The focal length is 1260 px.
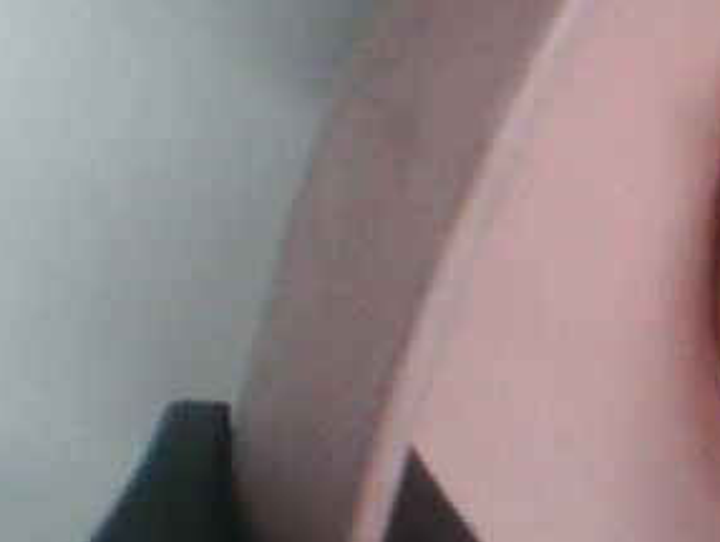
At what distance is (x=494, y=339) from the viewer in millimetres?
127

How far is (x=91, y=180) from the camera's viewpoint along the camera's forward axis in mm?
220

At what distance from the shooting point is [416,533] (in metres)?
0.094

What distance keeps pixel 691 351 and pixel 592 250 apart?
0.98 inches

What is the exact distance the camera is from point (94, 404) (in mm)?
230

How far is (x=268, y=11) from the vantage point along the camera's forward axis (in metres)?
0.246

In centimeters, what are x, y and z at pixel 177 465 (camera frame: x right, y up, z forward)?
(-1.5, -1.5, 10.1)

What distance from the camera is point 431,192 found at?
0.078 meters

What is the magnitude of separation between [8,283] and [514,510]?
0.109 meters

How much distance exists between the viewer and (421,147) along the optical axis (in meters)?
0.080

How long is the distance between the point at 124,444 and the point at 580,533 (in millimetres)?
115

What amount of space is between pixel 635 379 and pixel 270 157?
123 millimetres

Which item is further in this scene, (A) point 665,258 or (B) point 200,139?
(B) point 200,139

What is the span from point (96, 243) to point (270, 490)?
0.143 meters

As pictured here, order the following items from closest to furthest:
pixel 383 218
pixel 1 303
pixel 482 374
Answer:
pixel 383 218
pixel 482 374
pixel 1 303

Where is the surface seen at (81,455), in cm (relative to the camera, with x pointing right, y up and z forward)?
(-5.1, -3.3, 23.0)

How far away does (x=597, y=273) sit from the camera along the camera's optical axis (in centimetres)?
13.6

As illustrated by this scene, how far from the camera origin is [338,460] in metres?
0.082

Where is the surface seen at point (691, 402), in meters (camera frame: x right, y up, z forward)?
(0.039, -0.015, 0.154)

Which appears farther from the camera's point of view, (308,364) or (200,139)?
(200,139)

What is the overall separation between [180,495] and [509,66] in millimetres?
42

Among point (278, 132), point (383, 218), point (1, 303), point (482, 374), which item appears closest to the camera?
point (383, 218)

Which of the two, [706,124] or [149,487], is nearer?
[149,487]
